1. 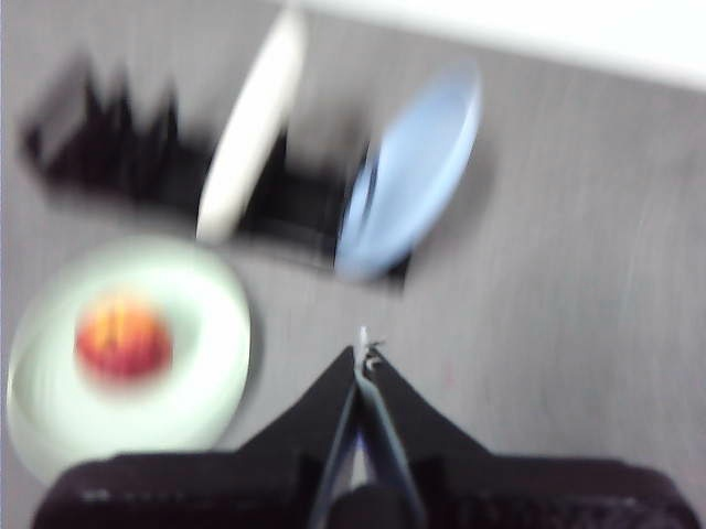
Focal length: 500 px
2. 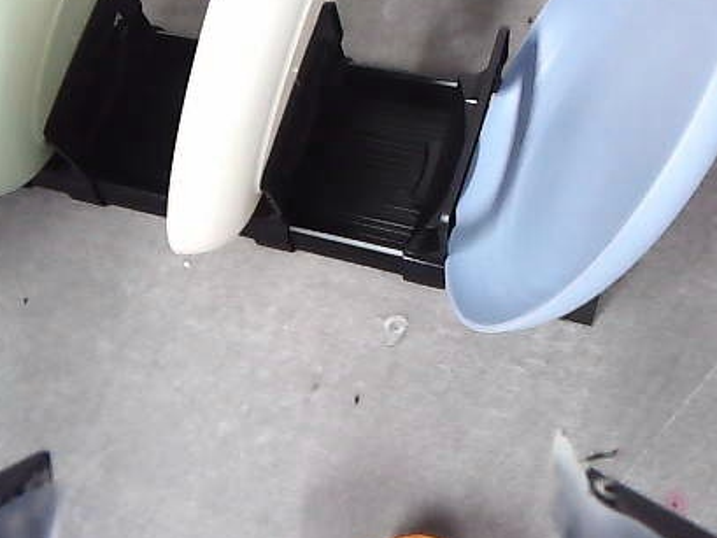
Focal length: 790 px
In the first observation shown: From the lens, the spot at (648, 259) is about 56 cm away.
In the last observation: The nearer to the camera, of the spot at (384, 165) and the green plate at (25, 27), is the green plate at (25, 27).
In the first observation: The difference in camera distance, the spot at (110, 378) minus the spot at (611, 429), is -7 cm.
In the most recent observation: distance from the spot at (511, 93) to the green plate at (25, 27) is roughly 24 cm
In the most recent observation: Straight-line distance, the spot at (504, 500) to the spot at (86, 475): 23 cm.
